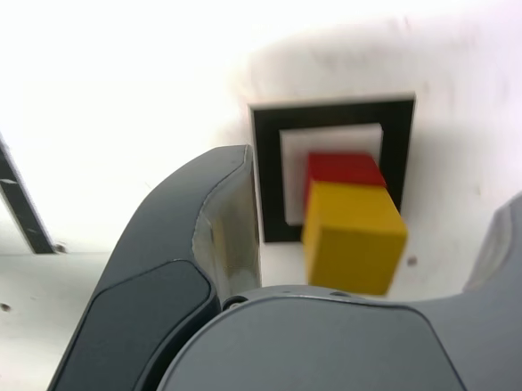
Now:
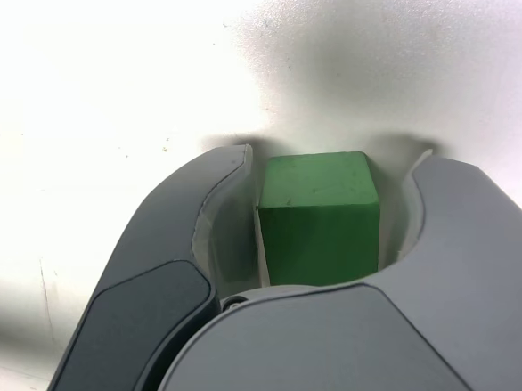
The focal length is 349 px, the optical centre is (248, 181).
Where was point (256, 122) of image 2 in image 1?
out of view
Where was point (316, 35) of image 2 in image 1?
out of view
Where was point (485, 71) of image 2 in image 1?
out of view
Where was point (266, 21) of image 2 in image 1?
out of view
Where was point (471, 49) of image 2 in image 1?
out of view
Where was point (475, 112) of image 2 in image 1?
out of view
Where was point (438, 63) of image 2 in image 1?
out of view
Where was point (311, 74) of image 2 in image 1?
out of view
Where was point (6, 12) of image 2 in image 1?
out of view
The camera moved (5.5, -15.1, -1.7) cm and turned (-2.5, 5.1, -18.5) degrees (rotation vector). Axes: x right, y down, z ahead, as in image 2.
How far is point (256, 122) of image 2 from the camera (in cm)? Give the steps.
Match in image 1: out of view, so can't triangulate
Estimated depth ≈ 14.5 cm
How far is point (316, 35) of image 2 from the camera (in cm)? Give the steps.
Match in image 1: out of view, so can't triangulate
Estimated depth ≈ 12.5 cm
